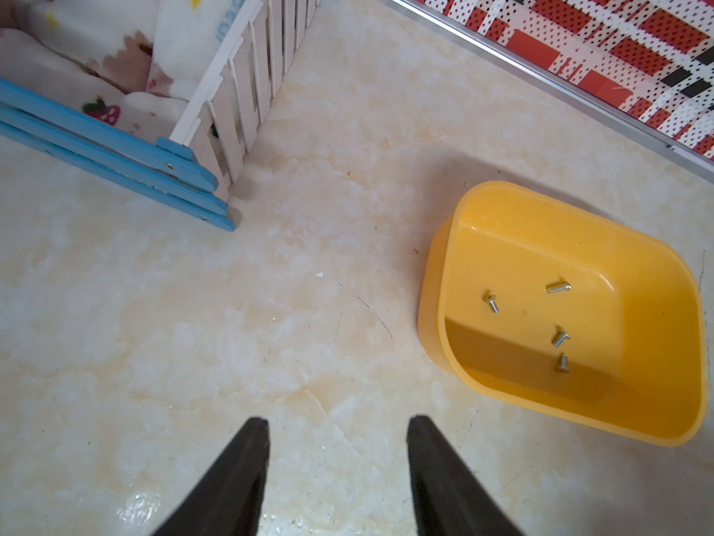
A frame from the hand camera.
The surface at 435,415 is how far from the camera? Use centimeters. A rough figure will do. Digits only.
28
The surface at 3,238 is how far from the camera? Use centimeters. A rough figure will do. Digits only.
22
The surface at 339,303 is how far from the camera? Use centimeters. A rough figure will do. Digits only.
28
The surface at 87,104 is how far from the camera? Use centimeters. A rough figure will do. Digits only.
20
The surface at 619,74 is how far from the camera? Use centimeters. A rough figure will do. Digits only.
42
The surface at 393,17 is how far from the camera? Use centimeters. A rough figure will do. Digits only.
36
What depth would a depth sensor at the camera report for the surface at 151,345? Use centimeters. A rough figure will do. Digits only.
23
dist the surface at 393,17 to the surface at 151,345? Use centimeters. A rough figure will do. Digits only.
42
